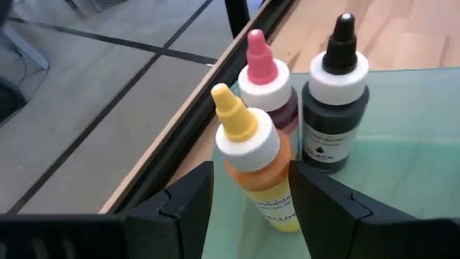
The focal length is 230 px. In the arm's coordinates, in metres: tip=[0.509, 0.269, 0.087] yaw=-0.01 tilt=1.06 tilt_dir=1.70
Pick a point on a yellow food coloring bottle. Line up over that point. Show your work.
Yellow food coloring bottle: at (259, 165)
Where the gripper would land: (252, 172)
Gap right in the picture ≈ 0.005 m
Gap up in the picture ≈ -0.002 m
Picture right, in the arm's axes = (cos(yaw), sin(yaw)) = (cos(-0.01), sin(-0.01)) = (1.000, -0.010)
Picture up, in the arm's axes = (-sin(yaw), cos(yaw)) = (0.010, 1.000)
Move = gap right × picture right + gap up × picture up = 0.005 × (1.000, -0.010) + (-0.002) × (0.010, 1.000) = (0.005, -0.002) m
Target = tip + move = (0.509, 0.269) + (0.005, -0.002) = (0.514, 0.267) m
Distance to move = √(0.005² + (-0.002)²) = 0.005 m
Lined up before the move (within 0.02 m)? 0.005 < 0.02, so yes
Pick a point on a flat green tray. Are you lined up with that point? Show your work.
Flat green tray: at (402, 179)
Where the gripper would land: (252, 172)
Gap right in the picture ≈ 0.094 m
Gap up in the picture ≈ 0.022 m (measured in the arm's xy plane; from this camera angle, the point appears below the landing spot)
Picture right, in the arm's axes = (cos(yaw), sin(yaw)) = (cos(-0.01), sin(-0.01)) = (1.000, -0.010)
Picture up, in the arm's axes = (-sin(yaw), cos(yaw)) = (0.010, 1.000)
Move = gap right × picture right + gap up × picture up = 0.094 × (1.000, -0.010) + 0.022 × (0.010, 1.000) = (0.094, 0.021) m
Target = tip + move = (0.509, 0.269) + (0.094, 0.021) = (0.603, 0.290) m
Distance to move = √(0.094² + 0.021²) = 0.096 m
Lined up (within 0.02 m)? 0.096 ≥ 0.02, so no
